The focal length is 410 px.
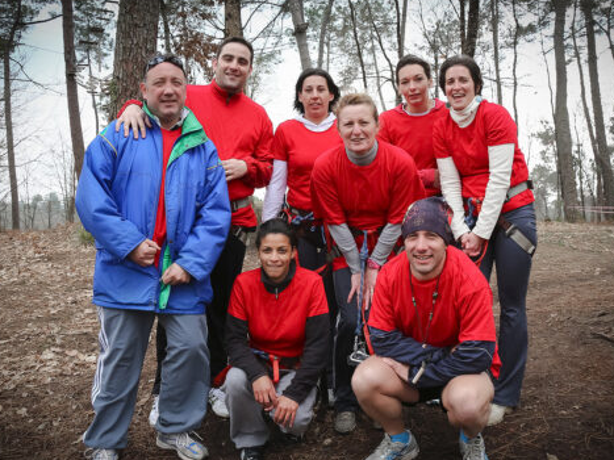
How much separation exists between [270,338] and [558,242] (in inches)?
396

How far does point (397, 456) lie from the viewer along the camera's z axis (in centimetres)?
260

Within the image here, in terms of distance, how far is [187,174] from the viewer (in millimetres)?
2812

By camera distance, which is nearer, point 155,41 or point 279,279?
point 279,279

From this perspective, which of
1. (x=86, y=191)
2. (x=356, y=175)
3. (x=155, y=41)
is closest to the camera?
(x=86, y=191)

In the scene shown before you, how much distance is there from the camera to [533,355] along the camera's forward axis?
3.83 meters

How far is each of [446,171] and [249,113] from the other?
5.48 feet

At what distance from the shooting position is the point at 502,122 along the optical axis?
2881 mm

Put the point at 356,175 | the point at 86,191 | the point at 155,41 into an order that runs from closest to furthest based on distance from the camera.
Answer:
1. the point at 86,191
2. the point at 356,175
3. the point at 155,41

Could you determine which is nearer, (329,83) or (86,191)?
(86,191)

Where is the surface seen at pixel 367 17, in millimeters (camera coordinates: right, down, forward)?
(2565, -8972, 17693)

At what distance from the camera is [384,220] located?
3.21 metres

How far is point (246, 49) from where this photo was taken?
341cm

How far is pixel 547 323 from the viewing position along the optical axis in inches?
175

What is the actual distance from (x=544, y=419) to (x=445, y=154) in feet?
6.80

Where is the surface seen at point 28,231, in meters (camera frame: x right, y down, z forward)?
(-10.29, 0.08, 15.33)

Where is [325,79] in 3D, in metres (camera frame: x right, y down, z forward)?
(0.16, -1.27, 3.52)

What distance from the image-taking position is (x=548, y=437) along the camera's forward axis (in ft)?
8.93

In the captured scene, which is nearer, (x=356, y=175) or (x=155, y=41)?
(x=356, y=175)

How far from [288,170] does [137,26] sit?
395 centimetres

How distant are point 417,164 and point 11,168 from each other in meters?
23.8

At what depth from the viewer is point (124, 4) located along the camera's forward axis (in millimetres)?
5828

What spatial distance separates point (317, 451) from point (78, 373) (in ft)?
9.53
